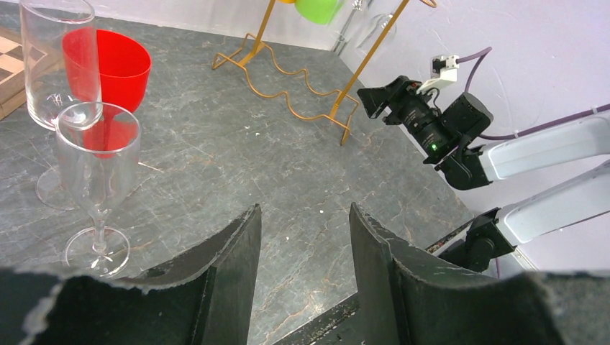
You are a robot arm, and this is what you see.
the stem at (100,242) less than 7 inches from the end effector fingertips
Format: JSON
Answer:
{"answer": false}
